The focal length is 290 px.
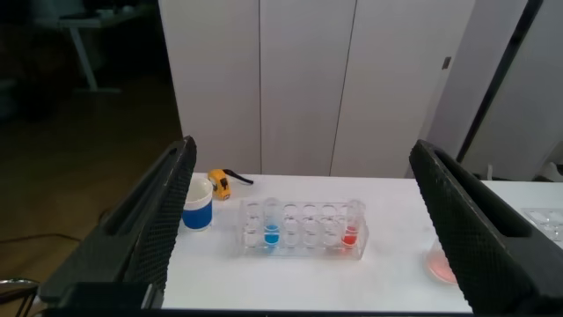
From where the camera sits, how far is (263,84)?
4.306 ft

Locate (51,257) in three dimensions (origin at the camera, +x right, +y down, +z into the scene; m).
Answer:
(-1.110, 0.493, 1.388)

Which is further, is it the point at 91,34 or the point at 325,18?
the point at 91,34

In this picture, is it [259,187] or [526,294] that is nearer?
[526,294]

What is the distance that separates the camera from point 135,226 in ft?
0.245

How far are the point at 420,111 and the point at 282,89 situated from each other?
596 mm

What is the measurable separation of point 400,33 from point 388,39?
0.151 feet

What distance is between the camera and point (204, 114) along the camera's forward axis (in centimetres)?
129.5

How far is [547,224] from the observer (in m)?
0.525

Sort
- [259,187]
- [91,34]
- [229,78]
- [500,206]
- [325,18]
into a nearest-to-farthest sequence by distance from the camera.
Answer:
[500,206], [259,187], [325,18], [229,78], [91,34]

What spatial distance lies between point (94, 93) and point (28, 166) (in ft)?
4.185

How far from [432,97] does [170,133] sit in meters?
1.968

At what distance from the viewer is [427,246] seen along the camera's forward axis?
1.821 feet

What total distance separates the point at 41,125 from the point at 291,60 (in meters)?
2.453

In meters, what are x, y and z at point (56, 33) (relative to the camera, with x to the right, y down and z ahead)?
(-2.221, -1.250, 2.845)

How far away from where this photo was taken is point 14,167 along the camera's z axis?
198.5 cm

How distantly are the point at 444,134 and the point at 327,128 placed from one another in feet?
1.800

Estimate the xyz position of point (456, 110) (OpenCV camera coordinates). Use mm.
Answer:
(804, -211, 1263)

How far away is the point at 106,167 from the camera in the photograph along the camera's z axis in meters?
1.991

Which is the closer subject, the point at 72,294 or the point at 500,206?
the point at 72,294

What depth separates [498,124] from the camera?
1.607 m

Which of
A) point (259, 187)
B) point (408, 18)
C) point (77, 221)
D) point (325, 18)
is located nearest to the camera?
point (259, 187)

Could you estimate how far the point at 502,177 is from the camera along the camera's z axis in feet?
5.824
